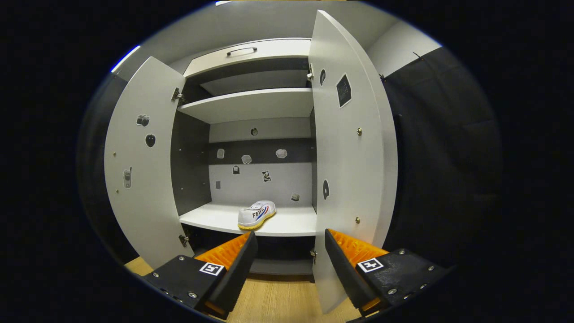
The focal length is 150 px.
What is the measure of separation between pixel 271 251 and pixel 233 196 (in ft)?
1.135

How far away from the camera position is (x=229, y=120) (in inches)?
24.62

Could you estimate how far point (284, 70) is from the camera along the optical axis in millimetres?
437

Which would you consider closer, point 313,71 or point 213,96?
point 313,71

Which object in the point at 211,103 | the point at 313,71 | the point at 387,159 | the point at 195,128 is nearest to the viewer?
the point at 387,159

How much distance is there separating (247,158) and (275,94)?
36.0 cm

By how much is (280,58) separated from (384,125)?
0.469 m

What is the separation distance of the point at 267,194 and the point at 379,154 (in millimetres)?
601

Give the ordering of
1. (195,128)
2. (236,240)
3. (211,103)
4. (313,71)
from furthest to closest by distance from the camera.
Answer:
(195,128)
(211,103)
(313,71)
(236,240)

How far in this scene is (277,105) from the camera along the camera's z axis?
48.2 centimetres

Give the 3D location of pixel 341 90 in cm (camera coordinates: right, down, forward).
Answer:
(6.9, -10.8, 15.1)

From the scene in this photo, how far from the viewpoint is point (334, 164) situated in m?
0.210

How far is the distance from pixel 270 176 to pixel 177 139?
442 mm

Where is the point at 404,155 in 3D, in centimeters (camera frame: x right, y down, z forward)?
(69.0, -6.5, 63.8)

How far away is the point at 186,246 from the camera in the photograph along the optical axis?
36.8 cm

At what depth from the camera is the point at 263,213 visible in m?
0.432

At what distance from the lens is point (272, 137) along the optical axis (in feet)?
2.097

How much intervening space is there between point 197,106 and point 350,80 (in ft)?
1.638

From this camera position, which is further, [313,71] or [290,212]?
[290,212]

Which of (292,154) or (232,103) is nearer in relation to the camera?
(232,103)

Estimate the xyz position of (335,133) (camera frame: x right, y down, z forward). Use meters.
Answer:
(0.070, -0.054, 0.198)

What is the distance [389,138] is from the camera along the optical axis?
0.089 meters

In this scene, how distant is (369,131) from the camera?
10.7 cm
